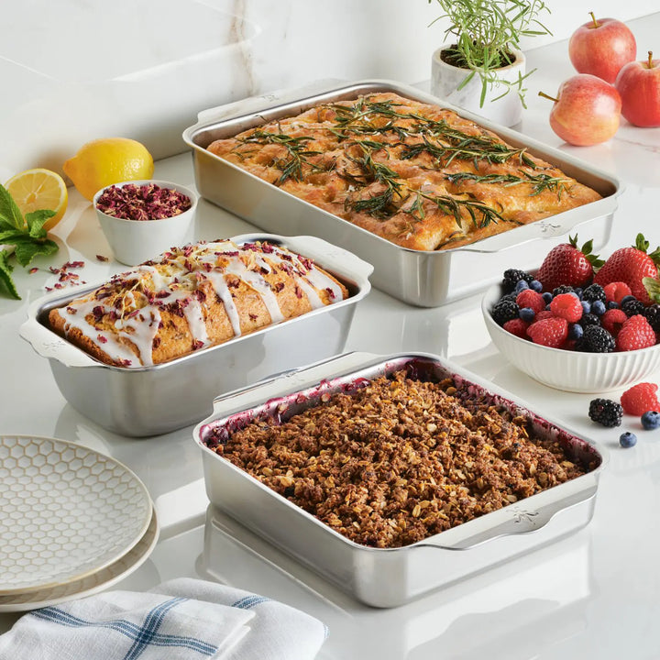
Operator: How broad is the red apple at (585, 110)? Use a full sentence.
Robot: In reality, the red apple at (585, 110) is 0.07 m wide.
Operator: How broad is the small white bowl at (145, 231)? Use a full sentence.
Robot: In reality, the small white bowl at (145, 231) is 0.08 m wide.
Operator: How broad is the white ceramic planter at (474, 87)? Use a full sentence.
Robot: In reality, the white ceramic planter at (474, 87) is 0.10 m wide.
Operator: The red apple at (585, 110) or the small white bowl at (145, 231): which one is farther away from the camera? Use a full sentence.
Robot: Of the two, the red apple at (585, 110) and the small white bowl at (145, 231), the farther is the red apple.
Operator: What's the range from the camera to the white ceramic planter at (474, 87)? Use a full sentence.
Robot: Measured from the camera, the white ceramic planter at (474, 87) is 1.74 m away.
